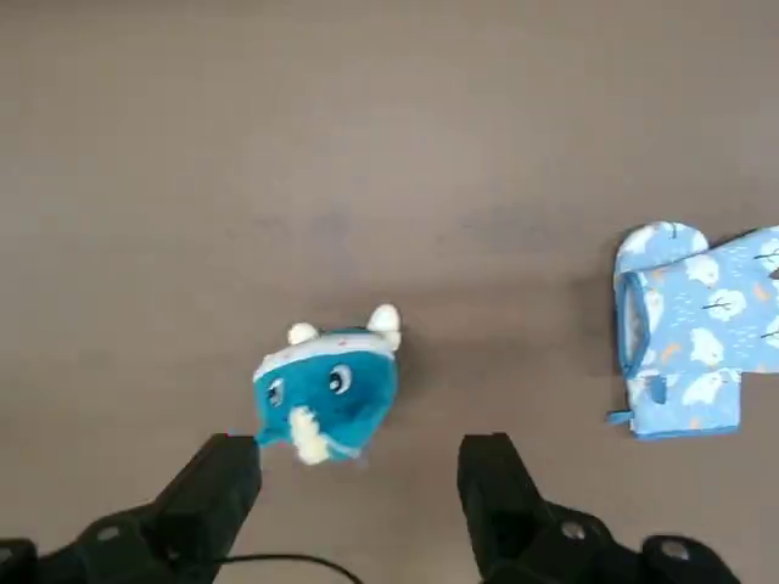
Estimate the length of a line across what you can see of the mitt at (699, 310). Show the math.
Real size ≈ 13.7 cm
Edges: (697, 253), (702, 372)
Size in pixels = sqrt((702 - 697)^2 + (372 - 253)^2) = 119 px
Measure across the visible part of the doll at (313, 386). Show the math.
Real size ≈ 13.7 cm
Edges: (254, 391), (398, 381)
Size in pixels = sqrt((398 - 254)^2 + (391 - 381)^2) = 144 px
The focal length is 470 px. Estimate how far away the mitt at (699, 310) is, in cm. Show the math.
Distance = focal length * real size / size in pixels = 470 * 13.7 / 119 = 54.1 cm
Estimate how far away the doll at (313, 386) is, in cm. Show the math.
Distance = focal length * real size / size in pixels = 470 * 13.7 / 144 = 44.7 cm
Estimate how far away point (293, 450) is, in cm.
61.0
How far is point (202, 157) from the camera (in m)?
0.56
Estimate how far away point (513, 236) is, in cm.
55.9
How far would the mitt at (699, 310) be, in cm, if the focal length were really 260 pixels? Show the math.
Distance = focal length * real size / size in pixels = 260 * 13.7 / 119 = 29.9 cm
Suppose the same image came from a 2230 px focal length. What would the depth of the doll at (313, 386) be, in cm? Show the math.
Distance = focal length * real size / size in pixels = 2230 * 13.7 / 144 = 212.2 cm
